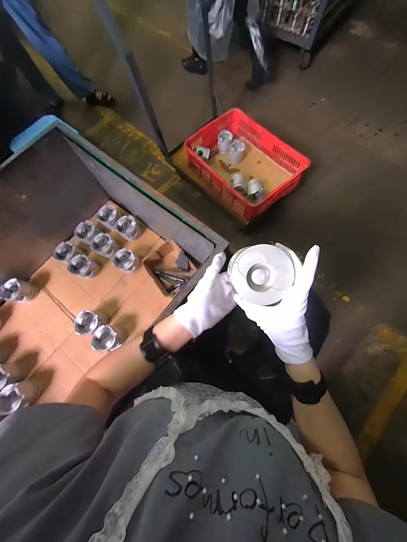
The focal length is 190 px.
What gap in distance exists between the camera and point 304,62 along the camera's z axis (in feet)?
5.121

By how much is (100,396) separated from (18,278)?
2.808 ft

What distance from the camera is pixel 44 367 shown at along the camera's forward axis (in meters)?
0.749

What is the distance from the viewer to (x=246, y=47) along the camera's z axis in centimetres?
136.5

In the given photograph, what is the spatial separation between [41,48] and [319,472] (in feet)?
7.479

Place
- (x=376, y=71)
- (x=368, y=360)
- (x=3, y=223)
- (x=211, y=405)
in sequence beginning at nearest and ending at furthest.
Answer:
(x=211, y=405), (x=3, y=223), (x=368, y=360), (x=376, y=71)

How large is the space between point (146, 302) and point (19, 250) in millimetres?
574

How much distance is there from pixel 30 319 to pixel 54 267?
24.2cm

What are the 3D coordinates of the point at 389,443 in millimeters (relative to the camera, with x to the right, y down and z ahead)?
(877, 813, 894)

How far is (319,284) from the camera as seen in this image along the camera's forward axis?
3.695ft

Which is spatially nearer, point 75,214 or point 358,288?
point 75,214

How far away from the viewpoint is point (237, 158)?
118.6 centimetres

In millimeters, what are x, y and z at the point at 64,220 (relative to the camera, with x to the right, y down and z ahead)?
(-622, -228, 849)

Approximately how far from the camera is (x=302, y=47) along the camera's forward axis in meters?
1.486

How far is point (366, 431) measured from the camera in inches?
35.66

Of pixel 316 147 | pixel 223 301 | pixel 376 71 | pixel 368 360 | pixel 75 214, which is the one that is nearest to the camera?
pixel 223 301

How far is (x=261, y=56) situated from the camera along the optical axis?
1383 mm

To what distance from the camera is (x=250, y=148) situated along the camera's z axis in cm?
116.6

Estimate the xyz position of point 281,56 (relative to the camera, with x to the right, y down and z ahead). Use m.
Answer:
(0.660, -1.814, 1.603)

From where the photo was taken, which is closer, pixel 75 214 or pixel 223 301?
pixel 223 301

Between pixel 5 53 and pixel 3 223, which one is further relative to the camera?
pixel 5 53

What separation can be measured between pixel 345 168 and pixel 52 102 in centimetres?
229.2

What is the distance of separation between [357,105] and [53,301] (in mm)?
2507
